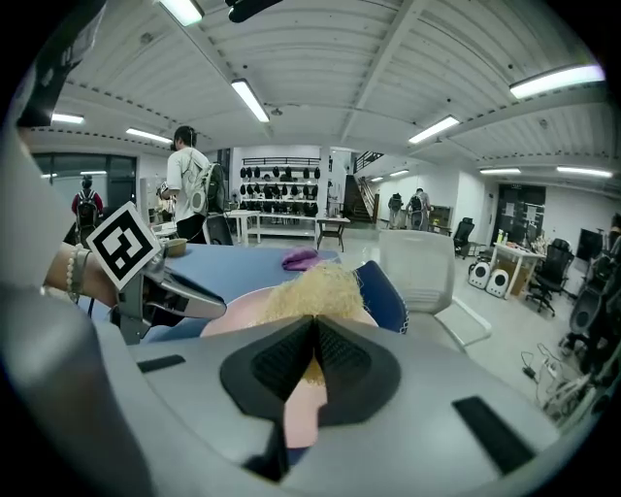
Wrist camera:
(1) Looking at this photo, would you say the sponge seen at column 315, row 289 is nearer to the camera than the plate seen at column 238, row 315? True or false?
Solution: true
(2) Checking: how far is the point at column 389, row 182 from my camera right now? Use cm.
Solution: The camera is separated from the point at column 389, row 182 by 454.4 cm.
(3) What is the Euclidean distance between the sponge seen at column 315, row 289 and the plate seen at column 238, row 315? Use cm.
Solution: The distance separating the sponge seen at column 315, row 289 and the plate seen at column 238, row 315 is roughly 17.7 cm.
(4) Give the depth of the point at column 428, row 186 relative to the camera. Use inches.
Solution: The z-distance from the camera to the point at column 428, row 186 is 136.4 in.
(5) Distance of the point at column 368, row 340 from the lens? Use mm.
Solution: The camera is separated from the point at column 368, row 340 by 65 mm.
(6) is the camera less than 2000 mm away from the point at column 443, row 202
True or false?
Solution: false
